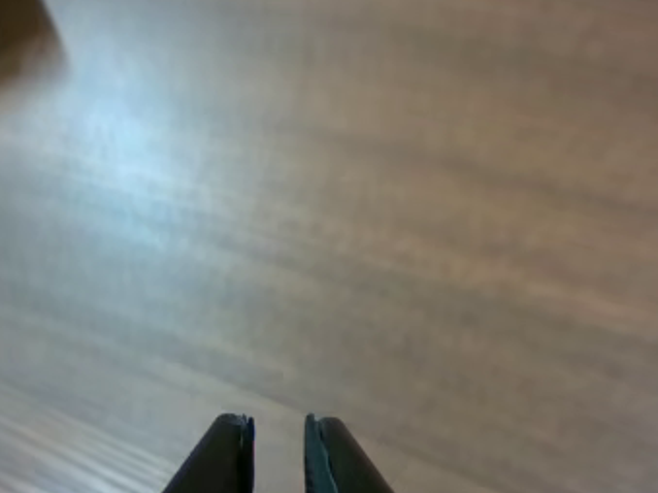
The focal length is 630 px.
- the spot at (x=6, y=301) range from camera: 35 cm
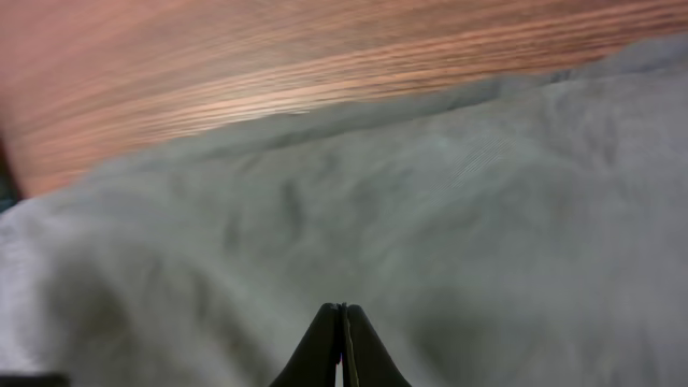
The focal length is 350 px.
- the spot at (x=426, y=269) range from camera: 13 cm
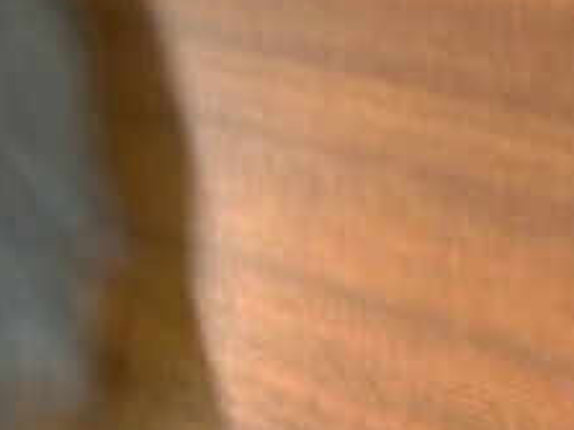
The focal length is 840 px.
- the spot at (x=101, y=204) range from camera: 39 cm
